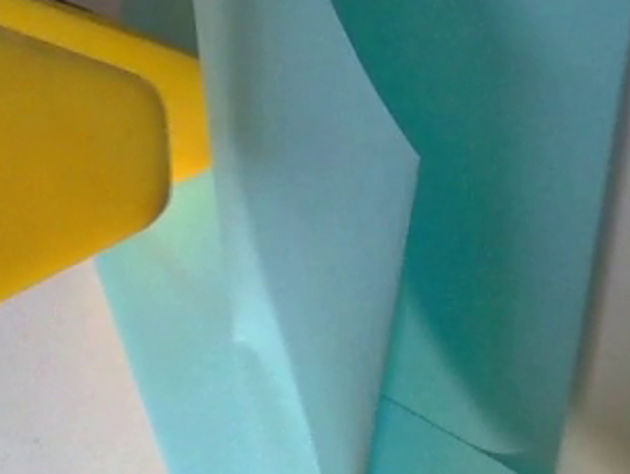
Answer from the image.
Q1. How far from the camera would you say the spot at pixel (138,122) is?
A1. Looks like 8.3 centimeters.

Q2. So how far is the spot at pixel (345,76) from the spot at pixel (472,264)?
A2. roughly 2.9 centimeters

Q3. Quick one: depth of the spot at pixel (472,264)?
A3. It's about 9.9 centimeters away.

Q4. camera to the spot at pixel (464,46) distance pls
A4. About 9.9 centimeters.

